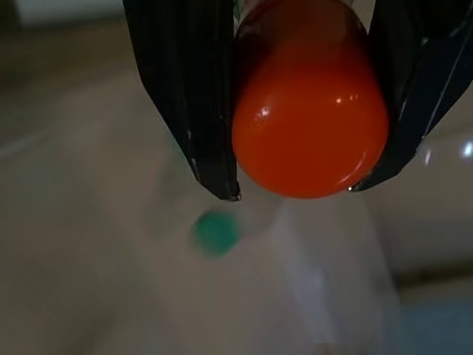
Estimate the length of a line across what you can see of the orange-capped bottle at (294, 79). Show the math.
Real size ≈ 2.1 cm
Edge pixels: (238, 79), (376, 79)
Apparent size = 376 − 238 = 138 px
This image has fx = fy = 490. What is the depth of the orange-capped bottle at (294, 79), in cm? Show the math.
Distance from the camera = focal length × real size ÷ apparent size = 490 × 2.1 ÷ 138 = 7.5 cm
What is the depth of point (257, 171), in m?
0.079
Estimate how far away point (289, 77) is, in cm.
7.1
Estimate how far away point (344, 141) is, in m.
0.074
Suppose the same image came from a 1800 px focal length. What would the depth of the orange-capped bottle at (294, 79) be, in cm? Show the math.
Distance from the camera = focal length × real size ÷ apparent size = 1800 × 2.1 ÷ 138 = 27.4 cm
